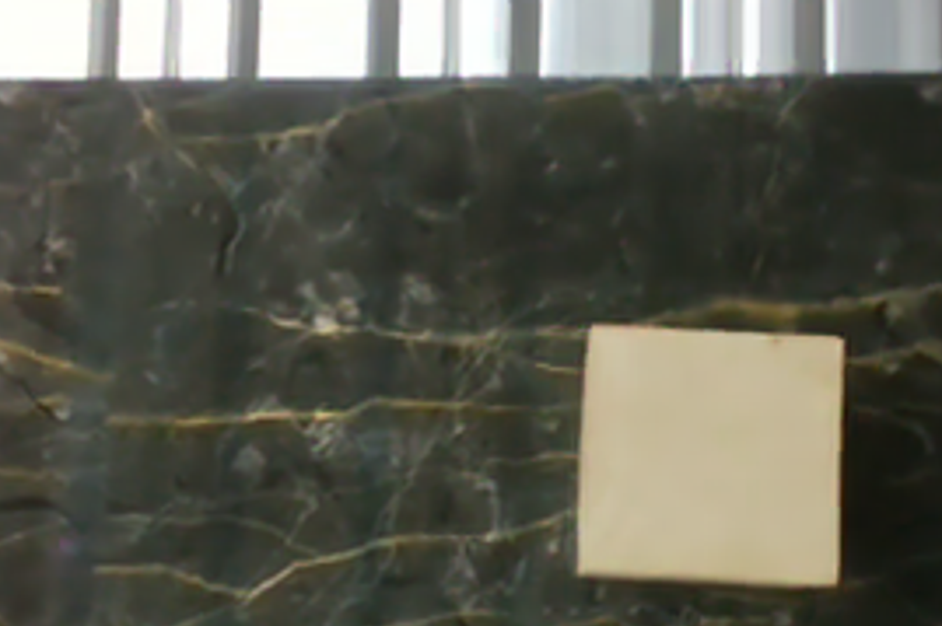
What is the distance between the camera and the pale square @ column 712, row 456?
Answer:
Roughly 36.8 centimeters.
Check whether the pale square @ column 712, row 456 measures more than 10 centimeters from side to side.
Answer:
nope
